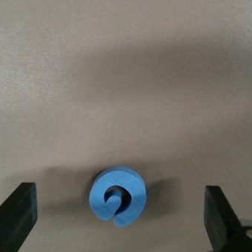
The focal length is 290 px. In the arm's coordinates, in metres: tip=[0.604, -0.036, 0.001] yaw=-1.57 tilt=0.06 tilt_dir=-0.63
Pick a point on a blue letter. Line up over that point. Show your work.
Blue letter: pixel (117, 195)
Going straight down, the gripper lands at: (121, 198)
Offset right in the picture ~ -0.002 m
Offset up in the picture ~ 0.003 m
Picture right, in the arm's axes = (cos(yaw), sin(yaw)) = (cos(-1.57), sin(-1.57)) = (0.001, -1.000)
Picture up, in the arm's axes = (-sin(yaw), cos(yaw)) = (1.000, 0.001)
Move = offset right * picture right + offset up * picture up = -0.002 * (0.001, -1.000) + 0.003 * (1.000, 0.001) = (0.003, 0.002) m
Target = tip + move = (0.604, -0.036) + (0.003, 0.002) = (0.607, -0.034) m
Length of the move = sqrt(0.003**2 + 0.002**2) = 0.004 m
Lined up already (within 0.02 m)? 0.004 < 0.02, so yes
